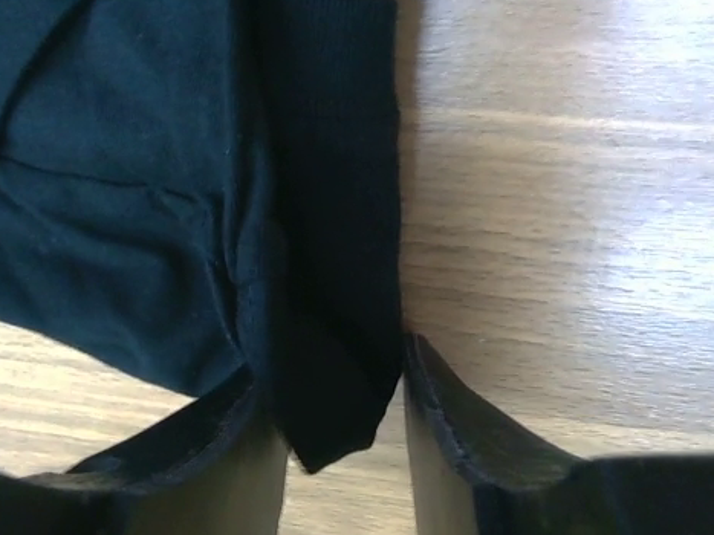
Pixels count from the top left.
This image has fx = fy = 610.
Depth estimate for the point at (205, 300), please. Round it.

Around 16 cm.

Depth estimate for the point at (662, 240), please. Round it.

Around 13 cm.

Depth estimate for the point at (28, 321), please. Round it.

Around 18 cm.

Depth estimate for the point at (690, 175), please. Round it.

Around 12 cm.

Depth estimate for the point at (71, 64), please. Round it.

Around 15 cm.

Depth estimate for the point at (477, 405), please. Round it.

Around 10 cm.

